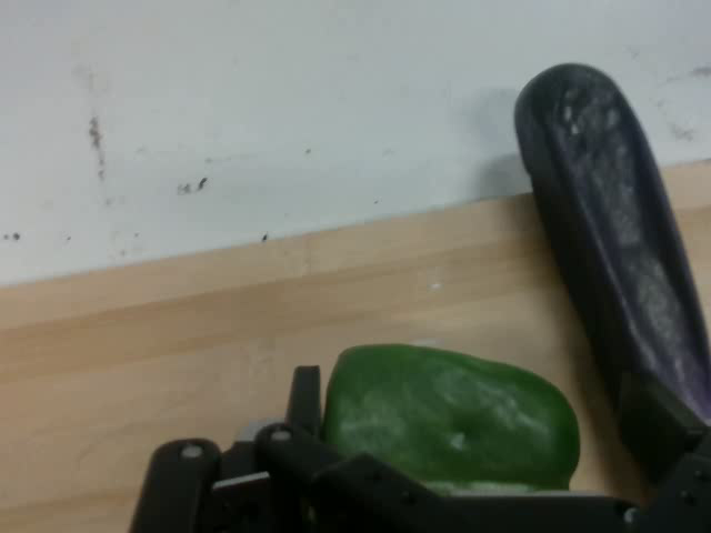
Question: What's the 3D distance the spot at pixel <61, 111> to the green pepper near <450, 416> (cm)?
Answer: 27.5 cm.

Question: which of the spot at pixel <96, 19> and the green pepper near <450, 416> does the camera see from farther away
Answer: The spot at pixel <96, 19>.

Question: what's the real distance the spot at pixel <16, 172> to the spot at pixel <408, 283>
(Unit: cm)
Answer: 20.7 cm.

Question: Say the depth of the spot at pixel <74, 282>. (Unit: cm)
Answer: 28.7 cm.

